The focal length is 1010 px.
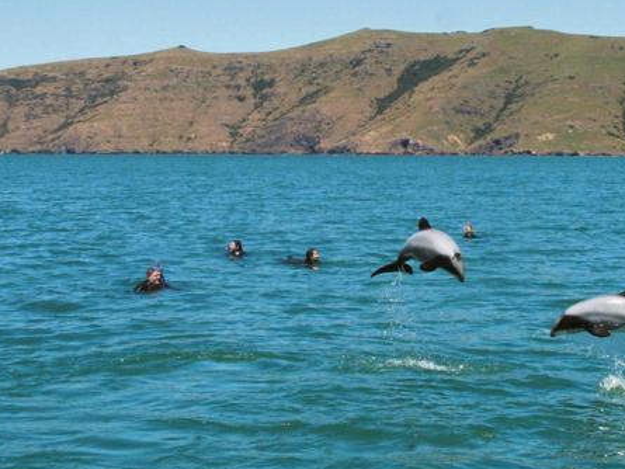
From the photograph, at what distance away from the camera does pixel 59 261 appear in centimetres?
4330

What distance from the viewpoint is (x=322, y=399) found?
64.0 ft

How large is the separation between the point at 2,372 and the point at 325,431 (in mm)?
8125

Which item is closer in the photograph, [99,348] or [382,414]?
[382,414]

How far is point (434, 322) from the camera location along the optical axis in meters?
28.7

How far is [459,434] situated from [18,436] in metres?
7.46

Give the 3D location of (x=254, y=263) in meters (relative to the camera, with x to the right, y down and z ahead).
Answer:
(-2.48, 1.24, 43.47)

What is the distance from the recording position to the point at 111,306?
30938 millimetres

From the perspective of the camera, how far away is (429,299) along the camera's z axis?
3333 cm

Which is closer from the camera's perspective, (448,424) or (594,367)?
(448,424)

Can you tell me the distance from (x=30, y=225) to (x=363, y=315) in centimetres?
4015

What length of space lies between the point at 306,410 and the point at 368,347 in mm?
6224

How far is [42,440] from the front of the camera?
16.9 metres

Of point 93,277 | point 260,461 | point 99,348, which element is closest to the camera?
point 260,461

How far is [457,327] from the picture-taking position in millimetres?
27614

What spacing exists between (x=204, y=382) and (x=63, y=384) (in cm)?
287

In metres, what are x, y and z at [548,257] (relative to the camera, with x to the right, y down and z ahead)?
(10.57, 1.04, 44.92)

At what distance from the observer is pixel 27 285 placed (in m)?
35.8

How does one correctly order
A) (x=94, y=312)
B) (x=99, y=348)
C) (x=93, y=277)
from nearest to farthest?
(x=99, y=348), (x=94, y=312), (x=93, y=277)

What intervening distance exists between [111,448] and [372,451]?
13.9 ft

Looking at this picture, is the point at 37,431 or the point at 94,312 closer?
the point at 37,431

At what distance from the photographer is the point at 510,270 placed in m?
40.2

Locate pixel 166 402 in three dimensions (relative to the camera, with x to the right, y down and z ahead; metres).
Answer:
(-2.78, 3.20, 19.32)
